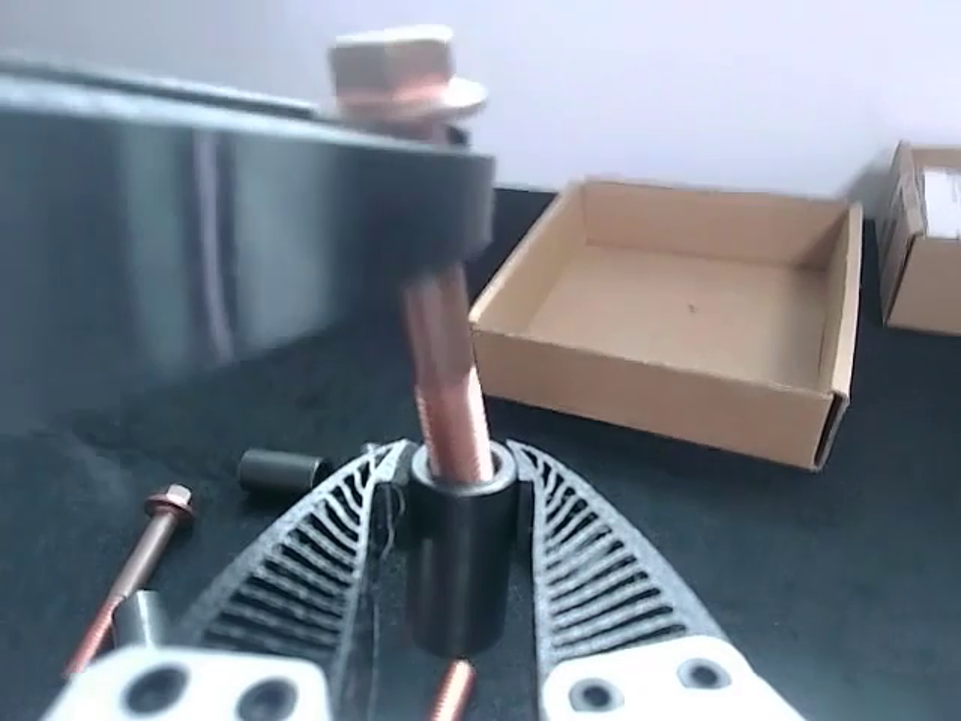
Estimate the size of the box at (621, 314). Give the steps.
Actual size ≈ 15.2 cm
Endpoints: (477, 300), (854, 338)
Size in pixels = √((854 − 477)² + (338 − 300)²) = 379 px
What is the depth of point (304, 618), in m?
0.087
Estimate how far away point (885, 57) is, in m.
0.364
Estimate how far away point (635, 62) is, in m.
0.417
